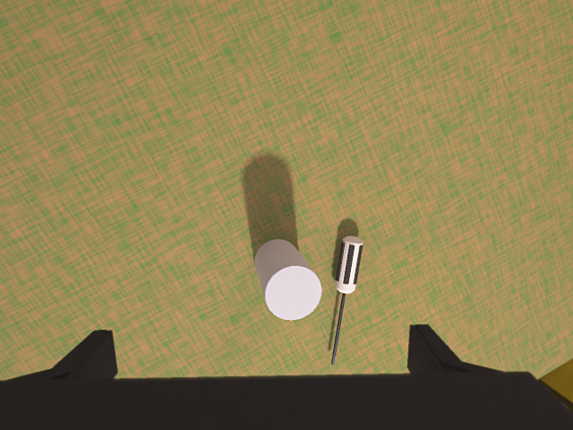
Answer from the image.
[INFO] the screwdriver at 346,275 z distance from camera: 32.9 cm
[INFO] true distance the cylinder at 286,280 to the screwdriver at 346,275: 9.0 cm
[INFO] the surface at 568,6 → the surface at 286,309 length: 38.6 cm
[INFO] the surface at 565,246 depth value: 39.3 cm
